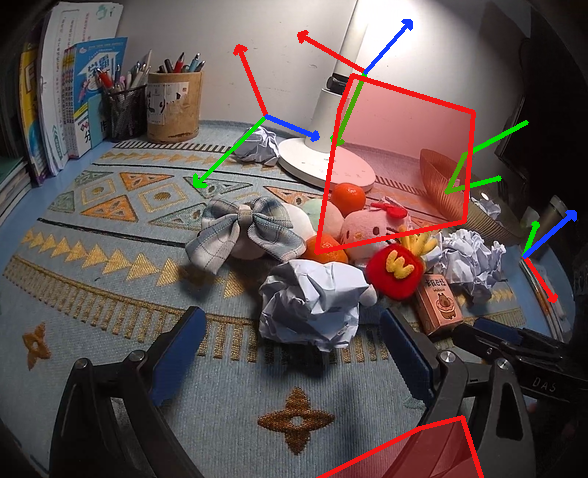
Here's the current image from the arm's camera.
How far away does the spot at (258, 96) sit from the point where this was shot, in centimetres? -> 33.9
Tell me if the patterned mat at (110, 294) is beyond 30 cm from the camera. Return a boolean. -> false
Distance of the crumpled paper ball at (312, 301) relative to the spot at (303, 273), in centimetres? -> 1.6
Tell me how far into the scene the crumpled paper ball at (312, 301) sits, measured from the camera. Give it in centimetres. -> 10.2
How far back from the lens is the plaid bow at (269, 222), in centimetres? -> 15.4
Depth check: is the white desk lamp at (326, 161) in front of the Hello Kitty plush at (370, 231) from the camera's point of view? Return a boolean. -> false
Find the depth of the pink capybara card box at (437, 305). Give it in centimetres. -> 16.1
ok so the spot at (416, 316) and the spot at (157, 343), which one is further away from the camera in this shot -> spot at (416, 316)
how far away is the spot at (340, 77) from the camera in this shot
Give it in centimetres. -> 26.0
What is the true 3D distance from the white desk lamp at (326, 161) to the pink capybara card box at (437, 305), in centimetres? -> 24.4
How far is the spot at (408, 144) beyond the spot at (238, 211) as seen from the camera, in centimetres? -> 24.4
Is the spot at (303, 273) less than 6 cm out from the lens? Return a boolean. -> false
